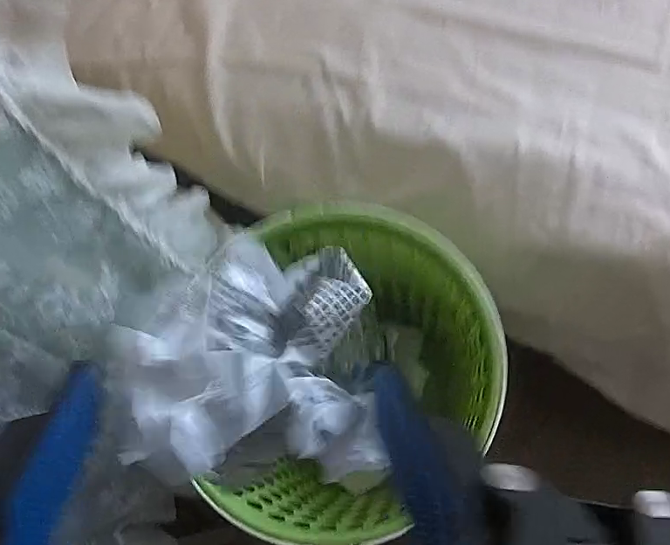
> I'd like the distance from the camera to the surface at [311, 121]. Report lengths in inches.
19.6 inches from the camera.
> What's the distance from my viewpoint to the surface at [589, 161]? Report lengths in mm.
Looks like 427 millimeters.
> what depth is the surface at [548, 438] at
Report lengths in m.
That's 0.821 meters.
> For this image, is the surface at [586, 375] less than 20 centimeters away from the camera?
no
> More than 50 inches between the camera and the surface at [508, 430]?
no
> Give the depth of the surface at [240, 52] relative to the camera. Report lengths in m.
Maybe 0.530 meters.
